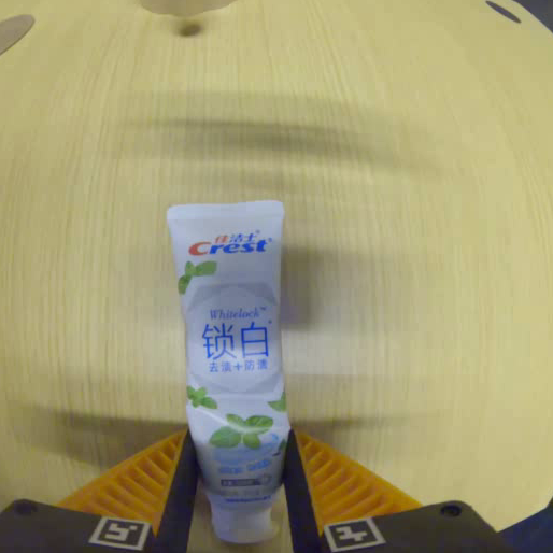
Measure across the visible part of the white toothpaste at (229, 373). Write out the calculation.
Physical span ≈ 3.4 cm
Opposite edges: (186, 376), (283, 371)
Span in pixels = sqrt((283 - 186)^2 + (376 - 371)^2) = 97 px
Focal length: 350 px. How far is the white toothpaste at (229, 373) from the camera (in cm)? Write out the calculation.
Depth = focal length * physical span / span in pixels = 350 * 3.4 / 97 = 12.3 cm
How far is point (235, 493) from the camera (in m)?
0.107
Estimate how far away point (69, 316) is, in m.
0.140
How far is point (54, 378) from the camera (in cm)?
13.8
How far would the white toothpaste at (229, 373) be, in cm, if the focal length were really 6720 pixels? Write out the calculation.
Depth = focal length * physical span / span in pixels = 6720 * 3.4 / 97 = 235.5 cm
